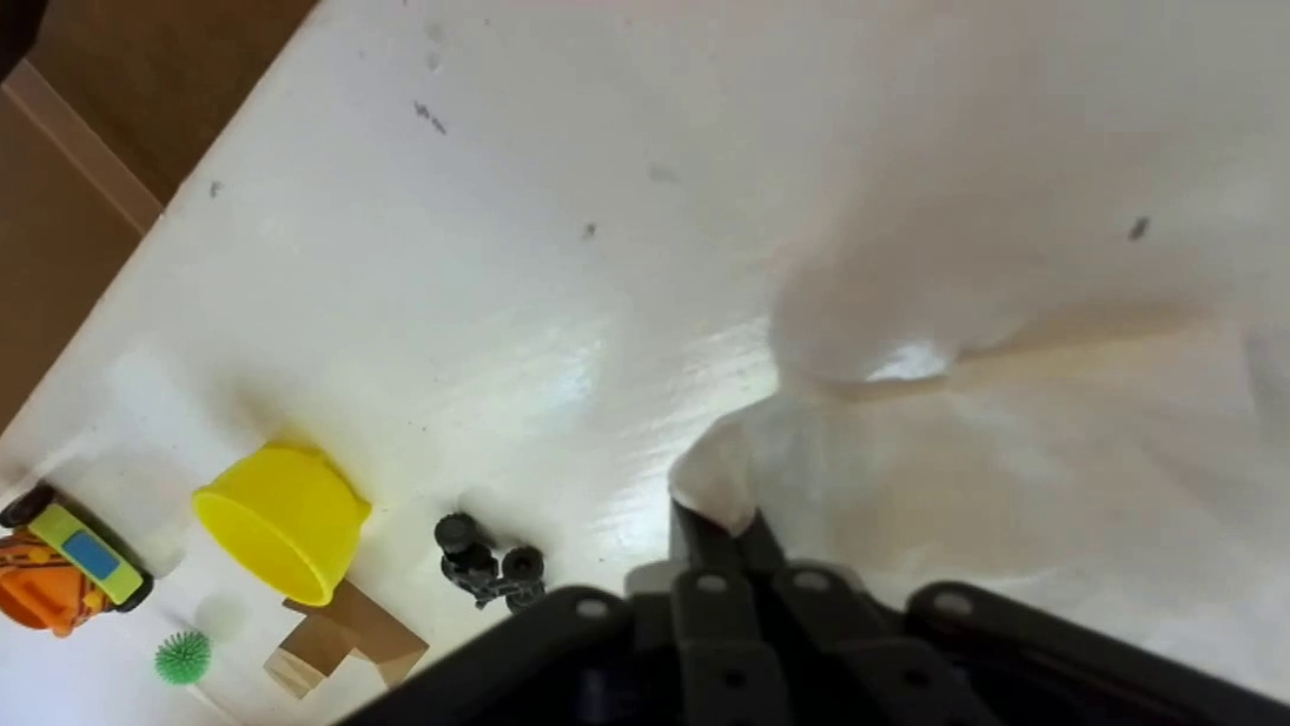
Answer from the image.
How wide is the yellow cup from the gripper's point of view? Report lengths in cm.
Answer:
5.3
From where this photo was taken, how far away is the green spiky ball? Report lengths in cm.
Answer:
63.4
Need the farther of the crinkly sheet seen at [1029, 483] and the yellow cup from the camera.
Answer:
yellow cup
